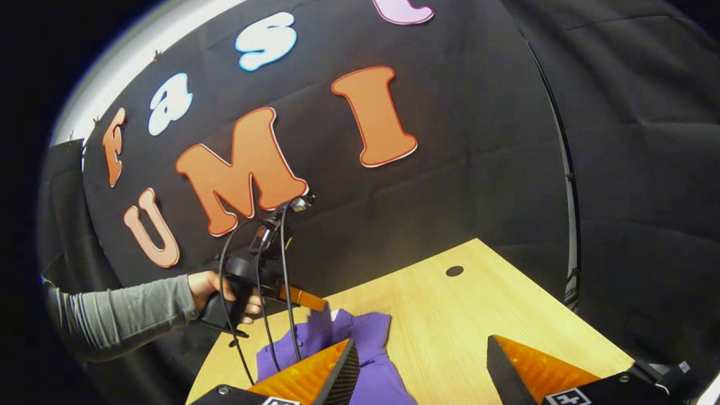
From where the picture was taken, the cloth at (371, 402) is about 0.32 m away.
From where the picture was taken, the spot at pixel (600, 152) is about 0.49 m away.
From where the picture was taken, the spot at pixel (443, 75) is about 0.58 m away.
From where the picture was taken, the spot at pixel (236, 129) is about 0.60 m away.
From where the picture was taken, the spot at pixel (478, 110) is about 0.62 m away.
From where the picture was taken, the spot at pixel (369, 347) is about 0.47 m away.
